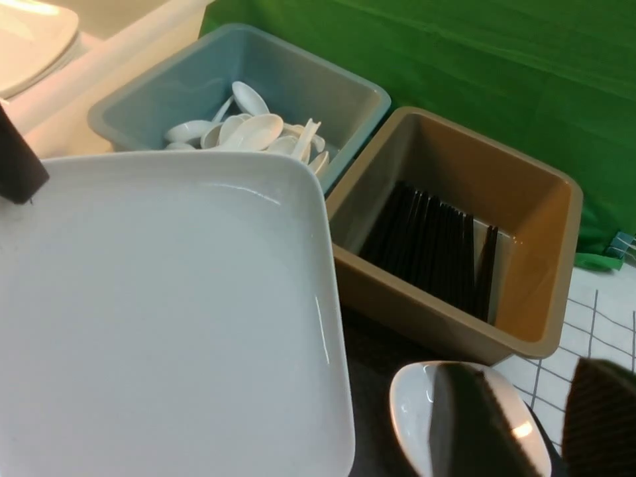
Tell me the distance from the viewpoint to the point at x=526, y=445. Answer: approx. 50.4 cm
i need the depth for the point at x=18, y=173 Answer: approx. 30.2 cm
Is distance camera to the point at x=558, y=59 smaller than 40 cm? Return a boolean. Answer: false
